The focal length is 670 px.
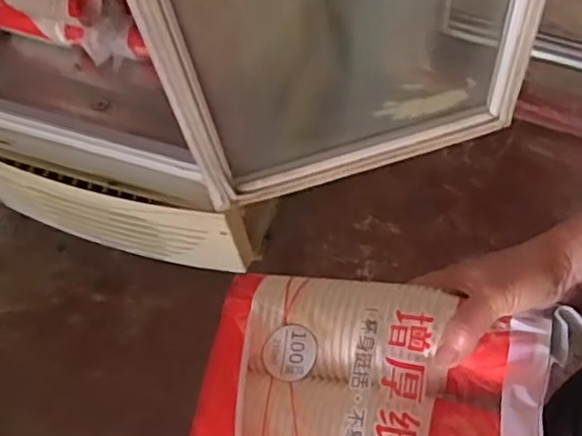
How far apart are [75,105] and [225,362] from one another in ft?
2.962

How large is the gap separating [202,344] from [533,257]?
1.106 meters

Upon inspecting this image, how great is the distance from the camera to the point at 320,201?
1.469 m

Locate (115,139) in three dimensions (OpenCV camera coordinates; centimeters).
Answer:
(-28.6, -12.0, 121.2)

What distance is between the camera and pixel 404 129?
3.783 ft

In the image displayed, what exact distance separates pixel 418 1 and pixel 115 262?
0.845 m

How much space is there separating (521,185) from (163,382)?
0.879 metres

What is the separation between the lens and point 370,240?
145.3 cm

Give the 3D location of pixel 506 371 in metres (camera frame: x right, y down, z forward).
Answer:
(0.133, 0.094, 0.390)

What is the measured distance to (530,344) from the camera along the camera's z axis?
0.392 metres

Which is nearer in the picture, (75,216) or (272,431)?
(272,431)

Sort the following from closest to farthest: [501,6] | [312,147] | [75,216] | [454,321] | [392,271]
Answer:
[454,321]
[312,147]
[75,216]
[392,271]
[501,6]

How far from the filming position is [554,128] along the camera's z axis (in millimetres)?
1482

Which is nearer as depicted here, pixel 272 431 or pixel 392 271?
pixel 272 431

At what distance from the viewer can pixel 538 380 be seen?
0.386m

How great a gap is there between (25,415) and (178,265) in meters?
0.420

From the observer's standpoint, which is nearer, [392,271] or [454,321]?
[454,321]

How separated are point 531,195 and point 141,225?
0.822 meters

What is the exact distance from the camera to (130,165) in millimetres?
1211

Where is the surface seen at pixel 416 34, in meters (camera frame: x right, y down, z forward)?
(0.283, -0.392, 1.549)

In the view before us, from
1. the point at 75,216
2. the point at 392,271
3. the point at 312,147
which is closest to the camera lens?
the point at 312,147

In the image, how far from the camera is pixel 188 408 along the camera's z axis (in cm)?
137.8

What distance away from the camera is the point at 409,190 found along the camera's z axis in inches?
58.40
